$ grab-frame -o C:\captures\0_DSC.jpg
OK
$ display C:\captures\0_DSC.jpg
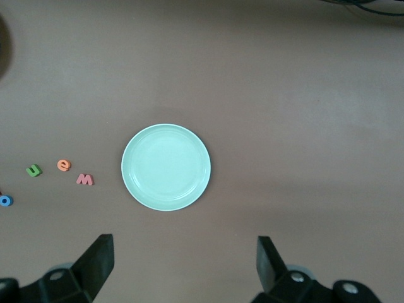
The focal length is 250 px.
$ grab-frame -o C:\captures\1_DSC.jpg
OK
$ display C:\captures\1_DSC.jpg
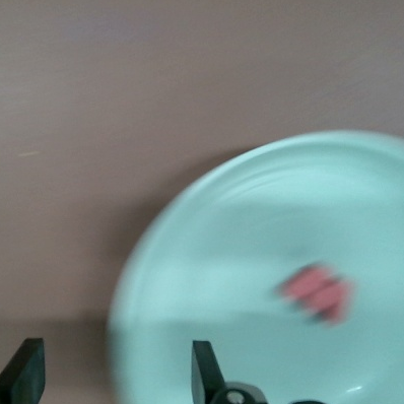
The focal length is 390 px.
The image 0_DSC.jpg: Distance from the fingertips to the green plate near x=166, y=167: 411 mm.
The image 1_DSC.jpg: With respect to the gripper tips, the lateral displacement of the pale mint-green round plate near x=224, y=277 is 53 mm to the right.
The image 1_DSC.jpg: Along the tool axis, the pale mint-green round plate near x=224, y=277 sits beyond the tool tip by 44 mm.
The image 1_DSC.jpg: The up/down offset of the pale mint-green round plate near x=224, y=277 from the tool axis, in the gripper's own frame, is 23 mm up.
